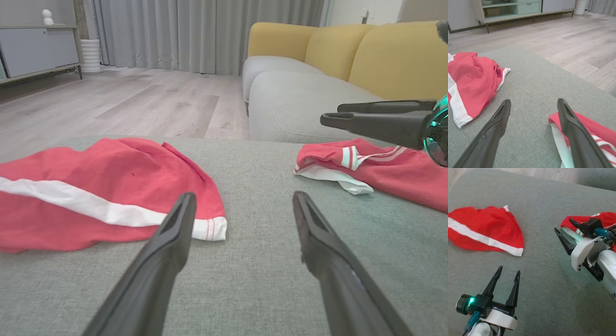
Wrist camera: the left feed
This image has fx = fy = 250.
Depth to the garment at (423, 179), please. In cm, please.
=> I'd estimate 28.5 centimeters.
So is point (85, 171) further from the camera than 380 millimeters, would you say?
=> No.
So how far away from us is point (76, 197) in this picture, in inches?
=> Estimated at 8.4 inches.
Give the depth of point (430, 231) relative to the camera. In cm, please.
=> The camera is 22.8 centimeters from point (430, 231).
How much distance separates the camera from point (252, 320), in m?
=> About 0.160 meters.
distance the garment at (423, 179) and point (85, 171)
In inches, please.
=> About 14.9 inches.
